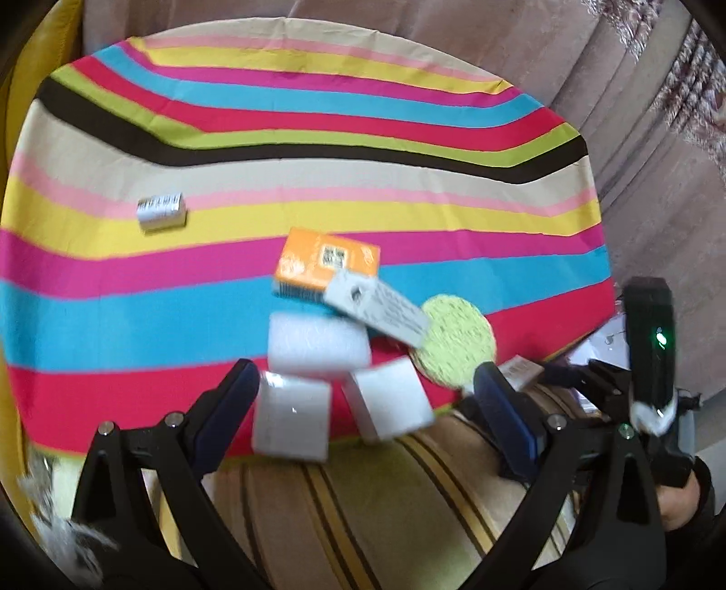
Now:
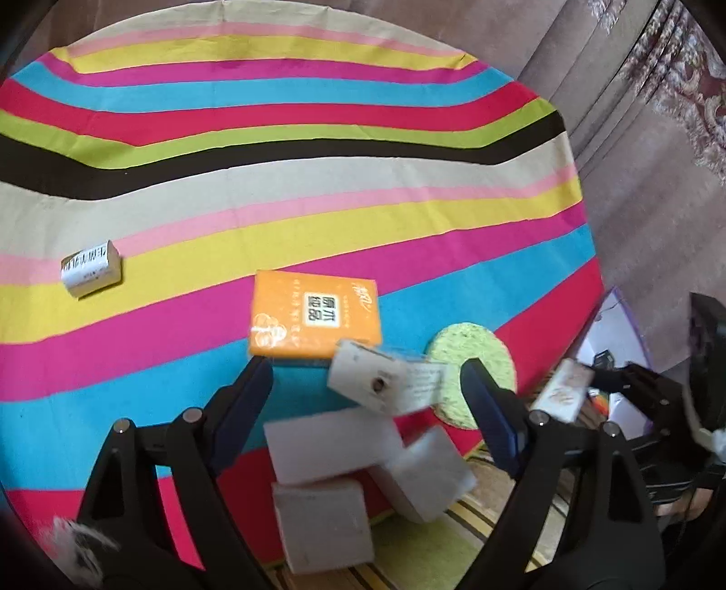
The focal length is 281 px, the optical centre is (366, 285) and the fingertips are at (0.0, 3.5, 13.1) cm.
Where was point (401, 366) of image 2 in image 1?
[375, 282]
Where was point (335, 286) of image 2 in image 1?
[346, 243]
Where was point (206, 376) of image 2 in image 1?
[236, 298]
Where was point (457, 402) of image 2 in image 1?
[434, 355]
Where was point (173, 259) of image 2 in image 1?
[228, 216]
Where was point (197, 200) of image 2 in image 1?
[252, 178]
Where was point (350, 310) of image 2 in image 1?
[355, 262]
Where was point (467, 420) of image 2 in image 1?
[441, 373]
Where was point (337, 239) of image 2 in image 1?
[360, 221]
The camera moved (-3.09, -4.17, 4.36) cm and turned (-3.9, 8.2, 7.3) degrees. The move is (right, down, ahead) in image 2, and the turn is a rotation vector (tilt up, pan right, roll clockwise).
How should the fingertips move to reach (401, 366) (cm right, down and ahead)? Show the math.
Same point in image 1: (375, 282)
Lens distortion: small
Without the rotation = (375, 282) rotated by (3.9, -8.2, -7.3) degrees = (333, 264)
Parallax in y = 264 - 366 = -102 px
Pixels from centre = 264 - 285 = -21 px
Depth = (focal length * move down - pixels from centre * move ahead) / parallax = (281 * (-4.17) - (-21) * 4.36) / (-102) = (-1171.77 - (-91.56)) / (-102) = -1080.21 / (-102) = 10.6 cm
Right of the camera ~ 1.4 cm
Down from the camera ~ 3.2 cm
Offset = (right, down, depth) - fingertips = (1.4, 3.2, 10.6) - (0.0, 3.5, 13.1) = (1.4, -0.3, -2.5) cm
Would closing now pinch that exact spot? yes
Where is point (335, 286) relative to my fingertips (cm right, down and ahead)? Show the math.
Same point in image 1: (346, 243)
Lens distortion: small
Without the rotation = (346, 243) rotated by (3.9, -8.2, -7.3) degrees = (298, 228)
Parallax in y = 228 - 286 = -58 px
Pixels from centre = 228 - 285 = -57 px
Depth = (focal length * move down - pixels from centre * move ahead) / parallax = (281 * (-4.17) - (-57) * 4.36) / (-58) = (-1171.77 - (-248.52)) / (-58) = -923.25 / (-58) = 15.9 cm
Right of the camera = (x - centre x) * depth / focal length = (335 - 366) * 15.9 / 281 = -1.8 cm
Down from the camera = (y - centre y) * depth / focal length = (286 - 285) * 15.9 / 281 = 0.1 cm
Offset = (right, down, depth) - fingertips = (-1.8, 0.1, 15.9) - (0.0, 3.5, 13.1) = (-1.8, -3.4, 2.8) cm
Would closing now pinch that exact spot? no
